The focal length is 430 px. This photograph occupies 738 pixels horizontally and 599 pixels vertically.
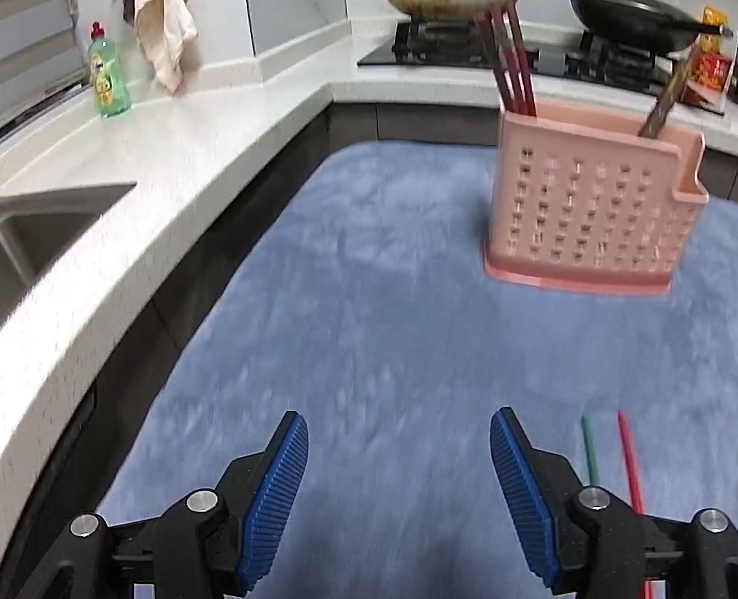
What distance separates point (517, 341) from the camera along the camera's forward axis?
11.99 inches

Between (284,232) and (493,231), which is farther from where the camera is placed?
(284,232)

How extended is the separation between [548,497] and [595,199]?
0.904 feet

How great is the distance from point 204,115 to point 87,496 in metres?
0.571

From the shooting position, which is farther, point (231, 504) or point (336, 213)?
point (336, 213)

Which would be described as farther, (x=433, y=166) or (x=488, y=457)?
(x=433, y=166)

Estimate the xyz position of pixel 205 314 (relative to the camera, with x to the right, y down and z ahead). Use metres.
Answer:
(-0.185, 0.016, 0.455)

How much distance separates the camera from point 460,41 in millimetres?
811

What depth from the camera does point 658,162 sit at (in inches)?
9.66

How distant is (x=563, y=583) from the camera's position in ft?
0.191

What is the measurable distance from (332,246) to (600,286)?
250 mm

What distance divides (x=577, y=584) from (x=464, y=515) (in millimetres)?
174

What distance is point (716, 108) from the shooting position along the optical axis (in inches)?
22.96

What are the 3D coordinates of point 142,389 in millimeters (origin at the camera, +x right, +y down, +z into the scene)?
(-214, 83, 353)

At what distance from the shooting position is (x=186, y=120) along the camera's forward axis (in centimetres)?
60.2

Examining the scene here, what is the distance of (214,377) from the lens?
0.302 metres

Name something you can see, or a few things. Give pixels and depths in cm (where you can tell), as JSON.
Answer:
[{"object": "hob", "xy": [535, 50]}, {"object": "green chopstick", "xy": [587, 445], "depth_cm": 23.7}, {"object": "red chopstick", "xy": [631, 466], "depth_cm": 21.9}, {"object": "pink perforated utensil holder", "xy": [591, 206], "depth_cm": 28.7}, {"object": "green soap bottle", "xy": [108, 72], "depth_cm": 68.8}, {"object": "blue mat", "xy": [395, 341], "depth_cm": 31.4}]

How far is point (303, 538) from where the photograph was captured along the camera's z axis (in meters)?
0.213
